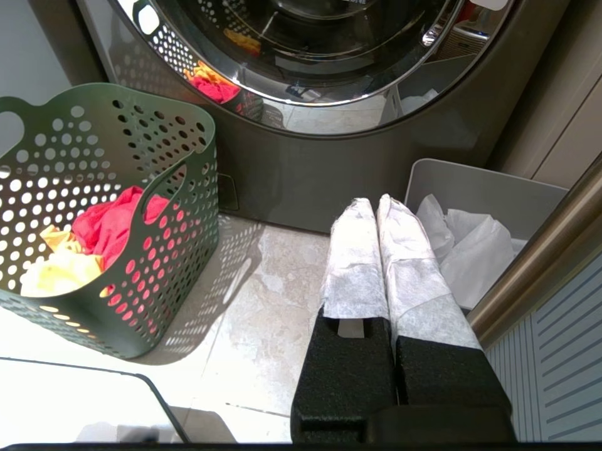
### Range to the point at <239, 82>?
Approximately 621 mm.

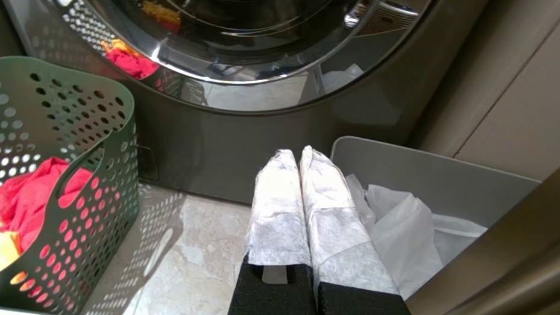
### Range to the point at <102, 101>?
Approximately 668 mm.

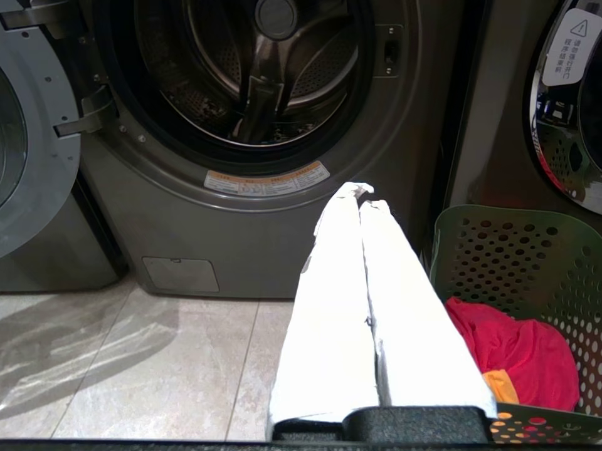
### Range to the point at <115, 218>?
Approximately 844 mm.

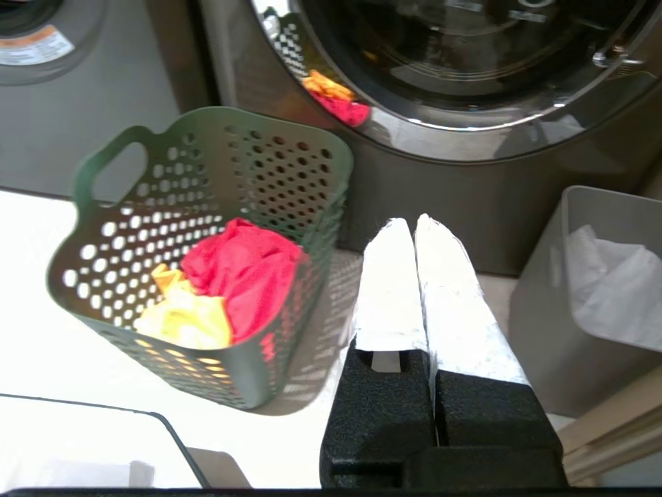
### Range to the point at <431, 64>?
Approximately 563 mm.

